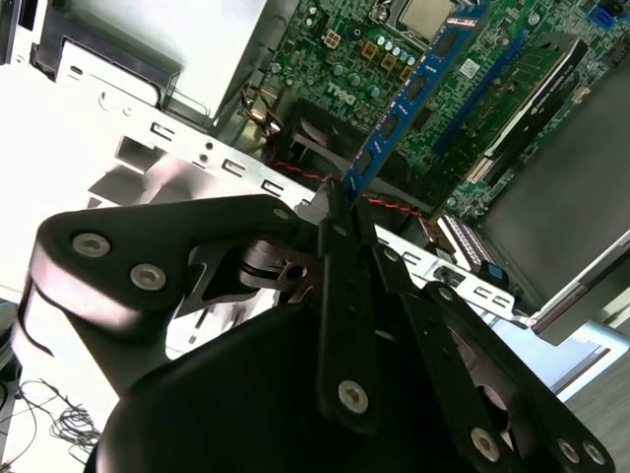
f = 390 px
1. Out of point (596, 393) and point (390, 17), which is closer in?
point (390, 17)
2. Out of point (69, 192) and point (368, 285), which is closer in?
point (368, 285)
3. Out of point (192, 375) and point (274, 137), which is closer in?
point (192, 375)
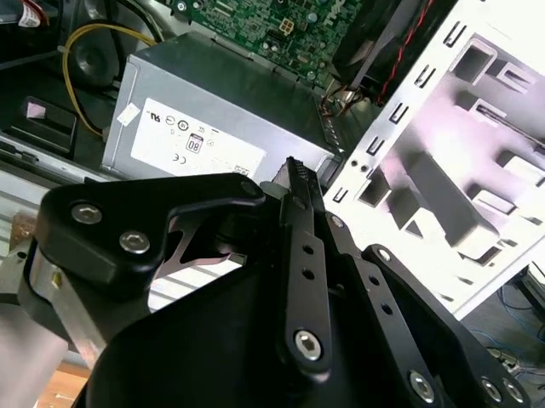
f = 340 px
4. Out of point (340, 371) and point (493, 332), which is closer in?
point (340, 371)
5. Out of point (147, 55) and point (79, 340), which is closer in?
point (79, 340)
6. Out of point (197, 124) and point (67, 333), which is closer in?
point (67, 333)
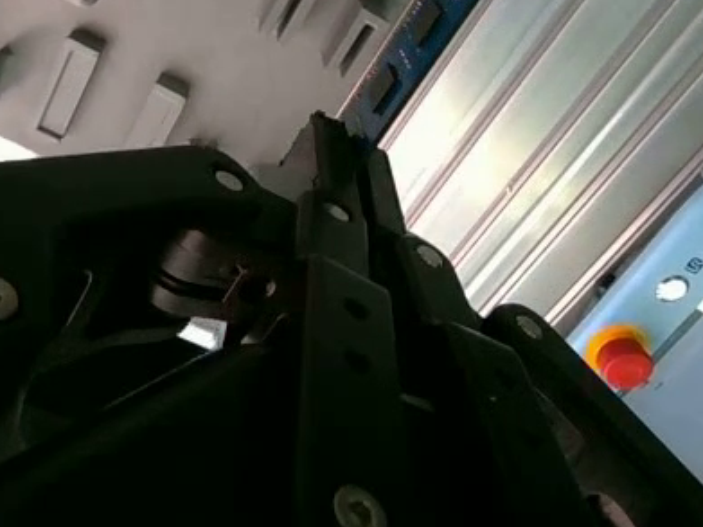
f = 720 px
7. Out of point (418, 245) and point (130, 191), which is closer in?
point (130, 191)
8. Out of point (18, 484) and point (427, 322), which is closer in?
point (18, 484)
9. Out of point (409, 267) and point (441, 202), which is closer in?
point (409, 267)
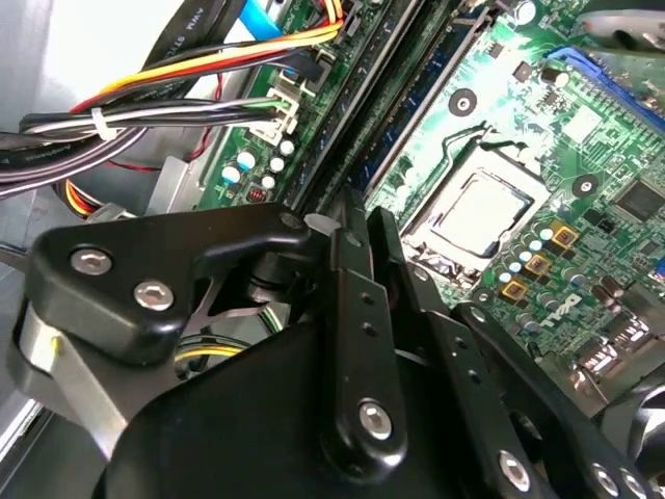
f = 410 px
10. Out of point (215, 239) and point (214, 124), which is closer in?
point (215, 239)
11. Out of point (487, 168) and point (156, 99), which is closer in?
point (156, 99)
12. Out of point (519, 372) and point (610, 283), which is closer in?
point (519, 372)
